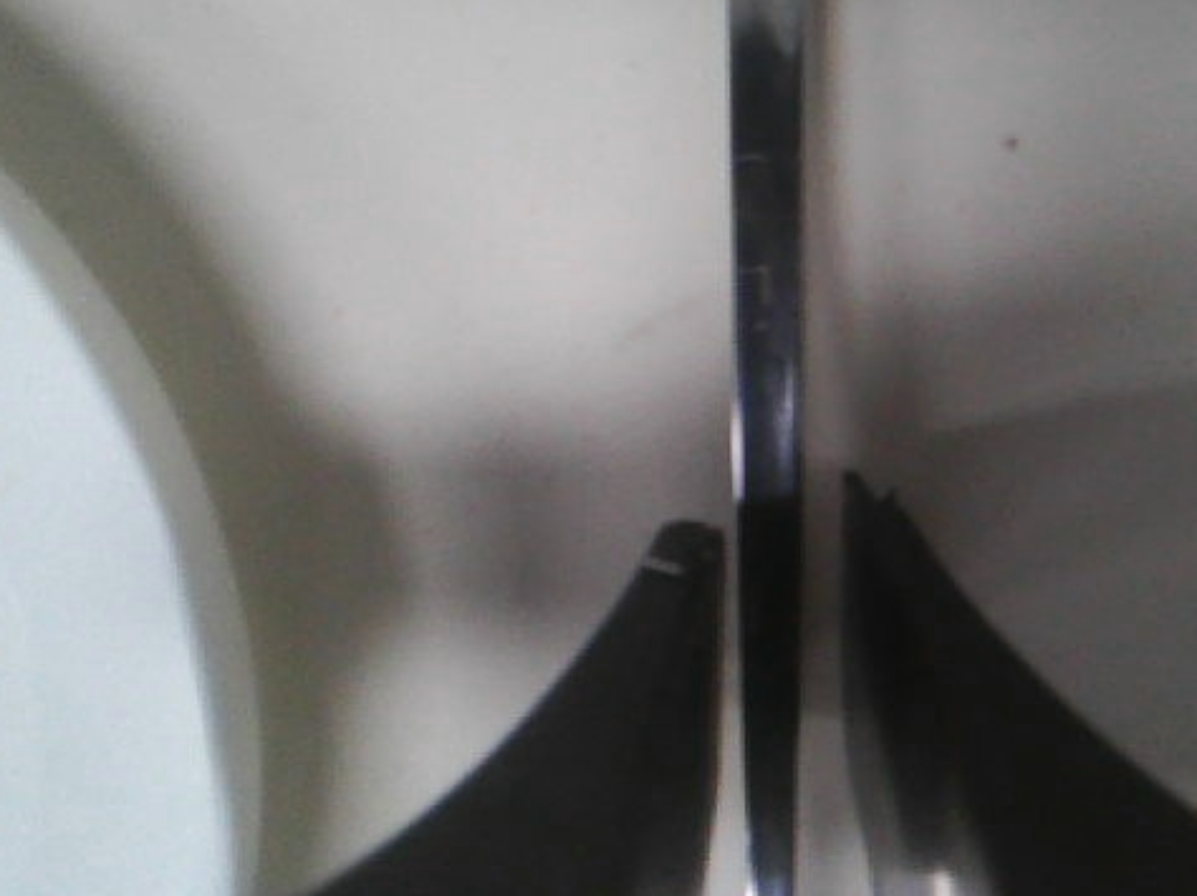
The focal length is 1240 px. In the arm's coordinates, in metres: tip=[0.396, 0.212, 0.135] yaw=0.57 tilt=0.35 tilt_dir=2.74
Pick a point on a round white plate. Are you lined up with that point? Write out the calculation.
Round white plate: pixel (97, 571)
Going straight down, the gripper lands at: (816, 578)
Offset right in the picture ≈ -0.075 m
Offset up in the picture ≈ 0.001 m
Picture right, in the arm's axes = (cos(yaw), sin(yaw)) = (cos(0.57), sin(0.57)) = (0.842, 0.540)
Picture up, in the arm's axes = (-sin(yaw), cos(yaw)) = (-0.540, 0.842)
Move = offset right × picture right + offset up × picture up = -0.075 × (0.842, 0.540) + 0.001 × (-0.540, 0.842) = (-0.064, -0.040) m
Target = tip + move = (0.396, 0.212) + (-0.064, -0.040) = (0.332, 0.172) m
Distance to move = √((-0.064)² + (-0.040)²) = 0.075 m
Lined up (within 0.02 m)? 0.075 ≥ 0.02, so no
